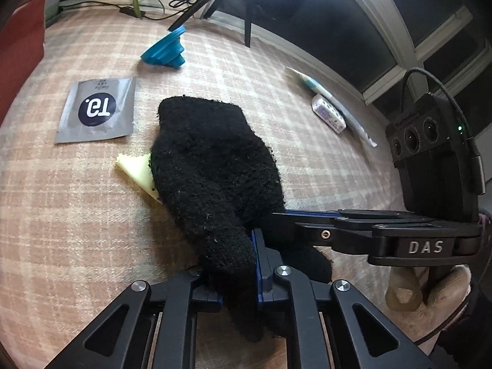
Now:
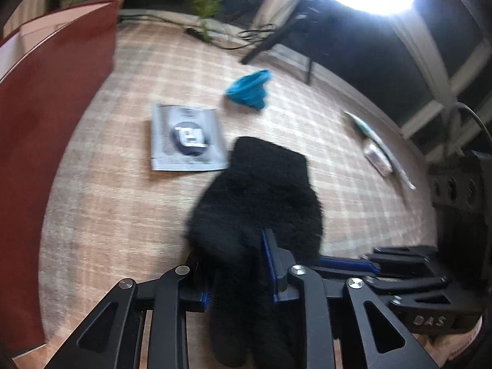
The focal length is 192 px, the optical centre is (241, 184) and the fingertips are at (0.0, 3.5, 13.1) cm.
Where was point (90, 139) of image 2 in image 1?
[13, 122]
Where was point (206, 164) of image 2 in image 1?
[105, 132]
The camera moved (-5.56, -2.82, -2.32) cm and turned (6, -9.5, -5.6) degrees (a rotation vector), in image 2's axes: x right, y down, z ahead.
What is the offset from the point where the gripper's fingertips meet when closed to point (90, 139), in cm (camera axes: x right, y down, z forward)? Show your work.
Same point in image 1: (13, 122)
Lens distortion: too large to triangulate
Estimated depth ≈ 13.3 cm
Right of the camera ≈ -14.0 cm
Down from the camera ≈ -4.2 cm
From the fingertips = (right, down, depth) - fingertips = (-14.0, -4.2, 13.3) - (0.0, 3.5, 13.1) = (-14.0, -7.7, 0.2) cm
Between the fingers? no
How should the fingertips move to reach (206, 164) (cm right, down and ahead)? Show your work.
Same point in image 1: (105, 132)
Lens distortion: too large to triangulate
Estimated depth ≈ 16.8 cm
Right of the camera = (x - centre x) × depth / focal length = (206 - 241) × 16.8 / 192 = -3.1 cm
Down from the camera = (y - centre y) × depth / focal length = (164 - 184) × 16.8 / 192 = -1.8 cm
From the fingertips = (right, down, depth) - fingertips = (-3.1, -1.8, 16.8) - (0.0, 3.5, 13.1) = (-3.1, -5.3, 3.7) cm
Between the fingers? no
